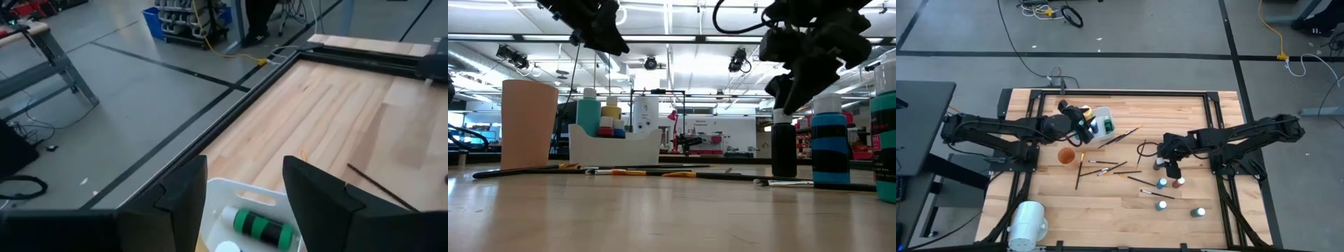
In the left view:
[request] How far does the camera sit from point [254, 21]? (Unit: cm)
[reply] 271 cm
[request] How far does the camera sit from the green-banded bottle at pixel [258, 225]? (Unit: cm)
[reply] 30 cm
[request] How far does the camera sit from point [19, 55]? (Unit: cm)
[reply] 302 cm
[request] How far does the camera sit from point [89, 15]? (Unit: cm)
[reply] 514 cm
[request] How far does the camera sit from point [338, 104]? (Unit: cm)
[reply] 50 cm
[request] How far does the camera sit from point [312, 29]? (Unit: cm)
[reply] 287 cm
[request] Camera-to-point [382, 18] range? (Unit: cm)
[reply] 270 cm
